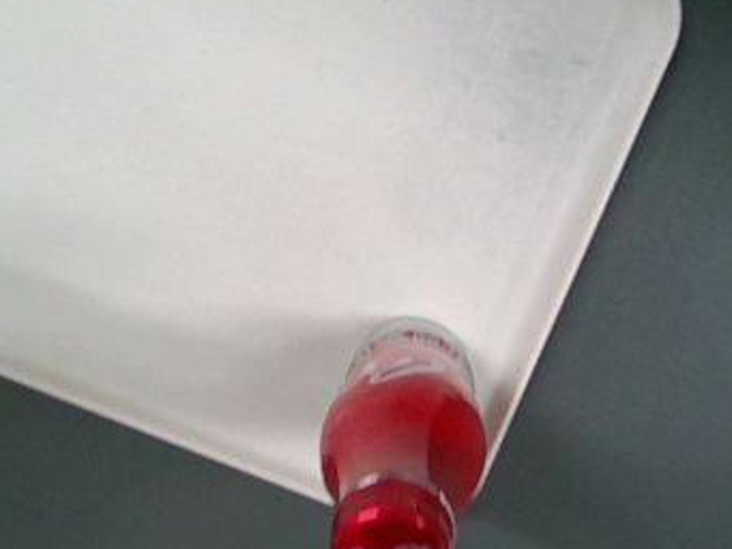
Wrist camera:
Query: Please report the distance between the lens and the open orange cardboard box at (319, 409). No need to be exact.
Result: This image doesn't seem to have an open orange cardboard box in it.
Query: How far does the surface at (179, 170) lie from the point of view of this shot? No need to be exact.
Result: about 0.36 m
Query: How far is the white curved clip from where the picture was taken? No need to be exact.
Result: I don't see the white curved clip anywhere in the frame.
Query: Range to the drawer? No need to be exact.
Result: I don't see the drawer anywhere in the frame.
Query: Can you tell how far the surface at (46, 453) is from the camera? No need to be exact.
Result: about 0.37 m
